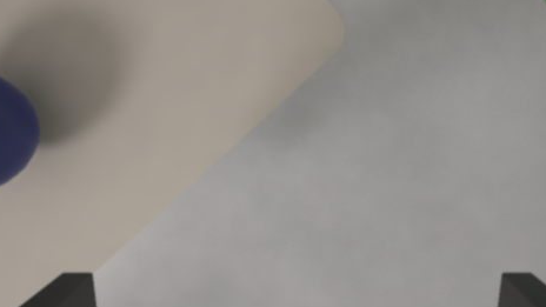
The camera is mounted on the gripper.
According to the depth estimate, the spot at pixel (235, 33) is 0.119 m from the camera.
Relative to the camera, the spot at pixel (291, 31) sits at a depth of 0.116 m.
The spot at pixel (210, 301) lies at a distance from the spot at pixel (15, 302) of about 0.083 m.
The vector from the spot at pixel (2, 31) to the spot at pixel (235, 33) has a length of 0.084 m.
